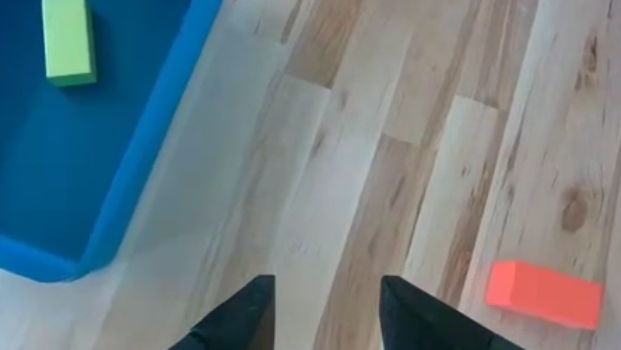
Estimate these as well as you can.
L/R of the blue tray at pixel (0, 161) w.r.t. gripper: left
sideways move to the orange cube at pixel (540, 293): right by 14.8 cm
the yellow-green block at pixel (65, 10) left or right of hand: left
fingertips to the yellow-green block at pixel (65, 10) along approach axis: 24.5 cm
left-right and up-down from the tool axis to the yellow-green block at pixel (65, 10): left by 17.0 cm; up by 8.6 cm
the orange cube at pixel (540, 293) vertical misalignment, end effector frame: down by 8.8 cm
